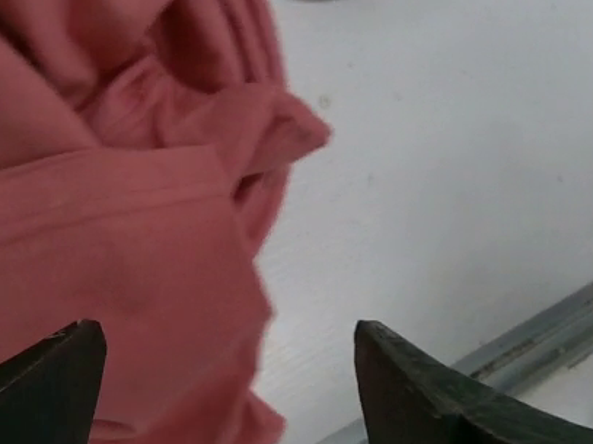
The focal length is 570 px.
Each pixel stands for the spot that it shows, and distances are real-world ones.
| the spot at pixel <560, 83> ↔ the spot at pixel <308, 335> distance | 24 centimeters |
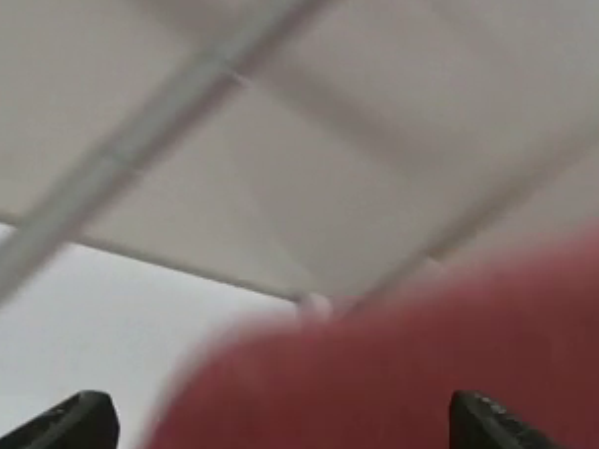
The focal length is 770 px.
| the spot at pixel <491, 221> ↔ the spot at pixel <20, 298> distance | 57 centimeters |
